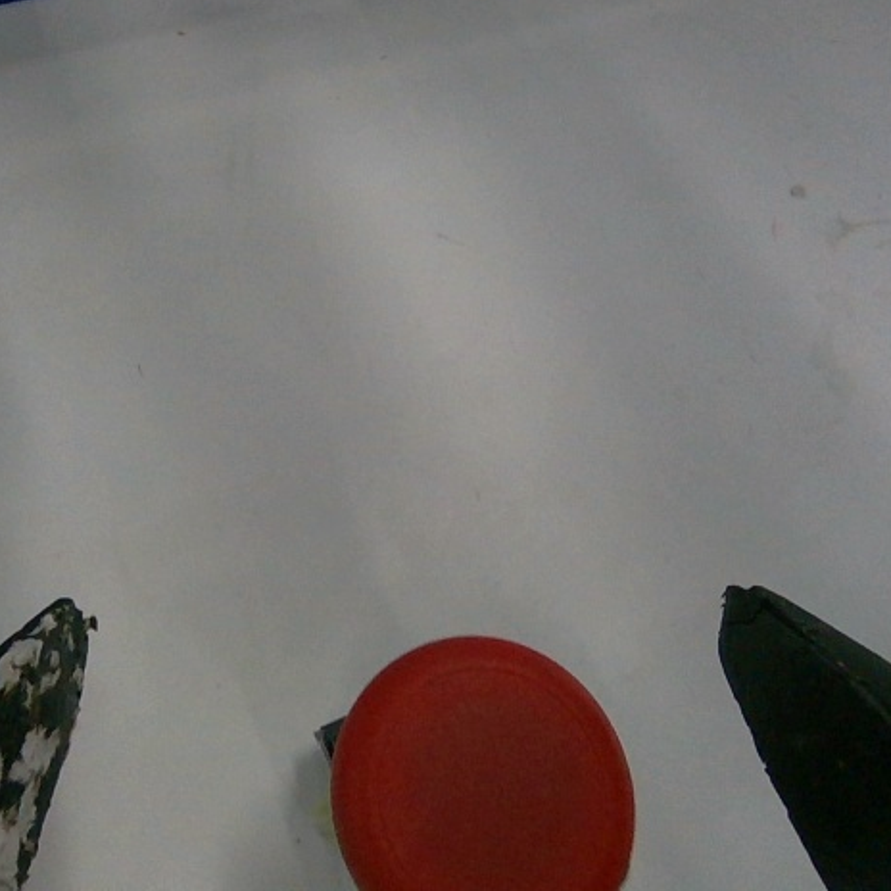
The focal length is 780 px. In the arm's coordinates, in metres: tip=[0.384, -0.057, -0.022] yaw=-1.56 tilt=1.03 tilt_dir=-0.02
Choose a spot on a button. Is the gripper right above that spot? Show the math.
Button: pixel (481, 769)
Spot straight below the gripper: (411, 628)
Offset right in the picture ~ 0.007 m
Offset up in the picture ~ -0.017 m
Picture right, in the arm's axes = (cos(yaw), sin(yaw)) = (cos(-1.56), sin(-1.56)) = (0.011, -1.000)
Picture up, in the arm's axes = (-sin(yaw), cos(yaw)) = (1.000, 0.011)
Move = offset right * picture right + offset up * picture up = 0.007 * (0.011, -1.000) + (-0.017) * (1.000, 0.011) = (-0.017, -0.007) m
Target = tip + move = (0.384, -0.057) + (-0.017, -0.007) = (0.367, -0.064) m
Distance to move = sqrt((-0.017)**2 + (-0.007)**2) = 0.018 m
Lined up (within 0.02 m)? 0.018 < 0.02, so yes
